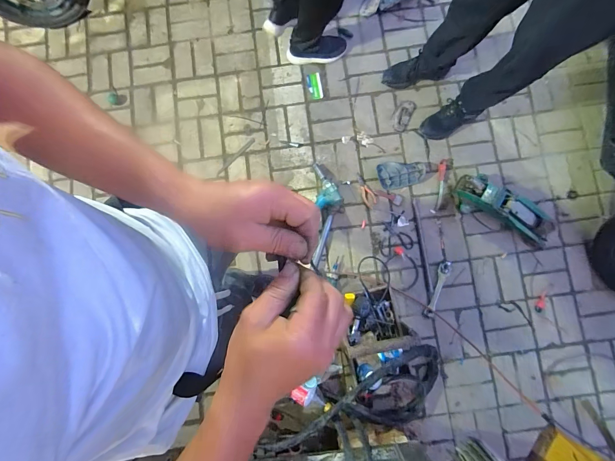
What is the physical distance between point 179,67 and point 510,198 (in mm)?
1529

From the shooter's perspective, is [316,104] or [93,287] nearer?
[93,287]

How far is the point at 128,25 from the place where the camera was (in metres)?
1.434

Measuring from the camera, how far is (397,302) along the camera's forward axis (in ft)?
4.041

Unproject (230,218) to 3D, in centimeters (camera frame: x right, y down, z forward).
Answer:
(-6.1, -0.9, 23.8)

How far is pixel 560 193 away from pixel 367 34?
108.5 cm

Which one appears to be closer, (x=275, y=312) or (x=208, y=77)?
(x=275, y=312)

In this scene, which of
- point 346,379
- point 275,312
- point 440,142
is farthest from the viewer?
point 440,142

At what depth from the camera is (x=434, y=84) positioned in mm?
1326

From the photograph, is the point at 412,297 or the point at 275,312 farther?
the point at 412,297

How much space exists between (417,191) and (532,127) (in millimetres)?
580

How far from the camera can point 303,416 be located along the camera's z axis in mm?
1184

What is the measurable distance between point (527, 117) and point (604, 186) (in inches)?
16.25

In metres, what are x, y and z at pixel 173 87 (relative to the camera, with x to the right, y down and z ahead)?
(-0.609, -0.653, 1.370)

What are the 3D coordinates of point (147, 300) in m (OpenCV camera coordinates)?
(-0.163, 0.071, 0.306)

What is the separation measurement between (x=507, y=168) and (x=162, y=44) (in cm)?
166.2

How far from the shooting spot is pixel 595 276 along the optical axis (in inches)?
48.15

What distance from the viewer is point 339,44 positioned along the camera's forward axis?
1.356 m

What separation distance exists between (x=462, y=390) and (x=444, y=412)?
10.9 centimetres

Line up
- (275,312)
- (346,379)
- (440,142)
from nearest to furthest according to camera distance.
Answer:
(275,312) → (346,379) → (440,142)

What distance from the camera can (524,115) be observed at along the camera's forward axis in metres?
1.310

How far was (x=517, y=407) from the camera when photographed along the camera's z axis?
116.2 centimetres

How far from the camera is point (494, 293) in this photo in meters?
1.239
